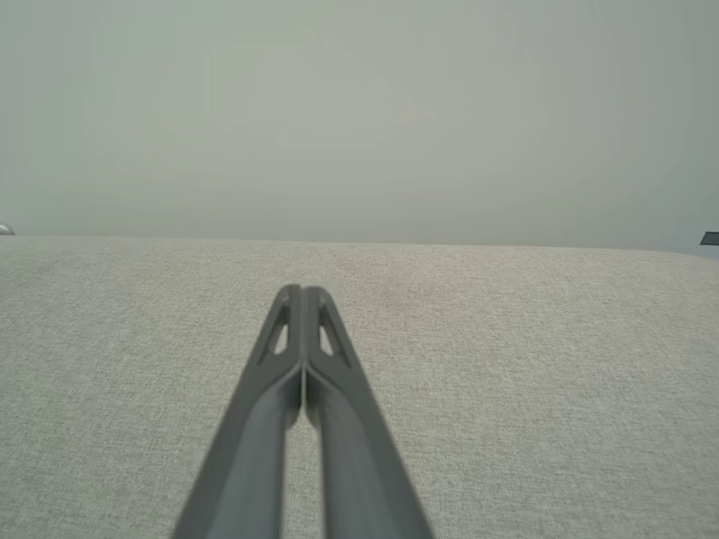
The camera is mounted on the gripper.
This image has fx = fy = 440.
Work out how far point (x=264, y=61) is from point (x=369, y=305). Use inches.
about 14.7 in
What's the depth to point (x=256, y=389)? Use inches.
about 2.9 in
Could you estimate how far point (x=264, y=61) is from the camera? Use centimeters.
about 53.9 cm
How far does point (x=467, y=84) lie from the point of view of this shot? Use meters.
about 0.546 m
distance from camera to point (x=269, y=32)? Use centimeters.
about 51.9 cm
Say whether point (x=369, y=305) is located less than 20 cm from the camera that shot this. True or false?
false
